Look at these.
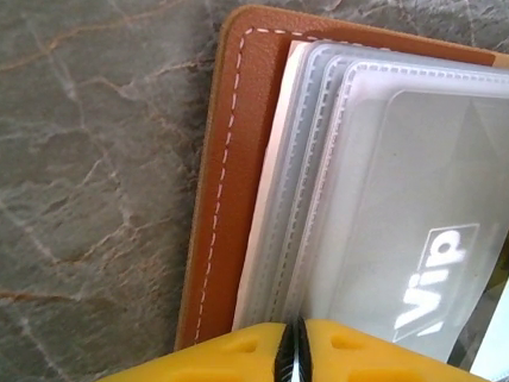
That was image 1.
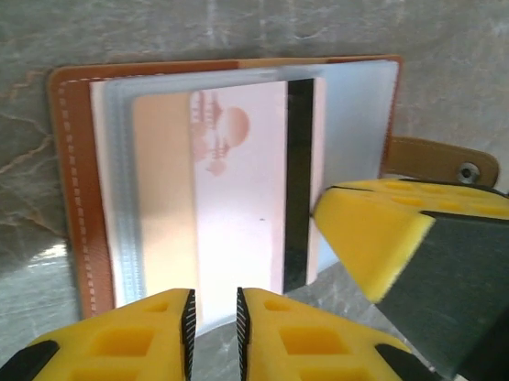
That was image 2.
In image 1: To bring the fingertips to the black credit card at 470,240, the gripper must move 0.041 metres to the right, 0.010 metres up and 0.021 metres forward.
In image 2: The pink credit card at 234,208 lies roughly 0.038 metres from the fingertips.
